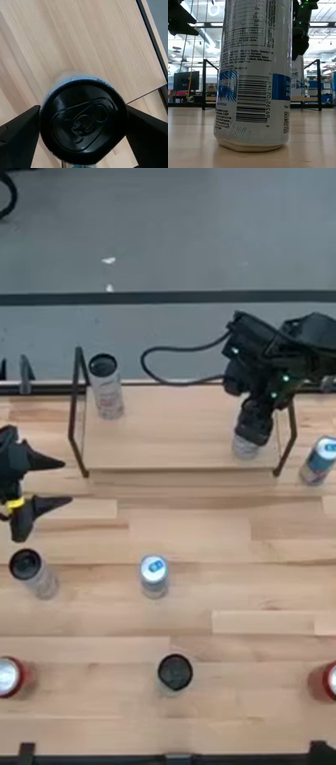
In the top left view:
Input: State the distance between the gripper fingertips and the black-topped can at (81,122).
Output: Distance is 0.7 in.
